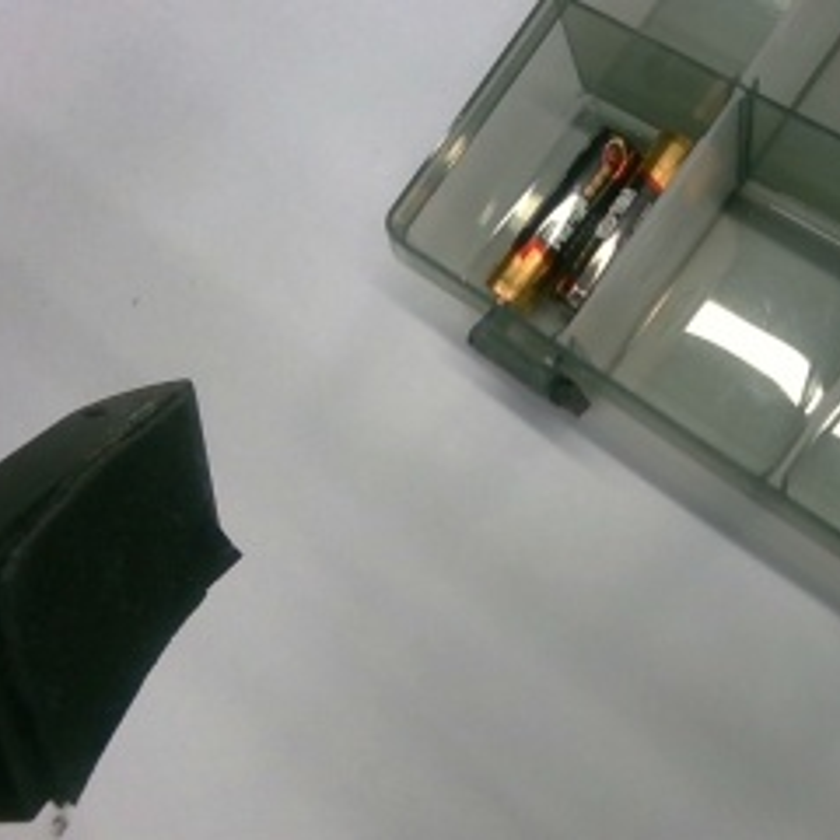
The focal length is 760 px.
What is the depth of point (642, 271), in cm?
16.8
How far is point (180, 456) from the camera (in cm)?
7.9
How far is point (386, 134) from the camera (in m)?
0.219
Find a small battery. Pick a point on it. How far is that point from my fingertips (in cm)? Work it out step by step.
Where the fingertips would meet: pixel (594, 464), depth ≈ 11.2 cm
Small battery: pixel (610, 225), depth ≈ 18.3 cm
Ahead = object depth - fingertip depth = 18.3 - 11.2 = 7.1 cm
Right of the fingertips ≈ 1.0 cm
Down from the fingertips ≈ -5.3 cm
Distance = √(ahead² + right² + down²) = √(7.1² + 1.0² + (-5.3)²) = 8.9 cm
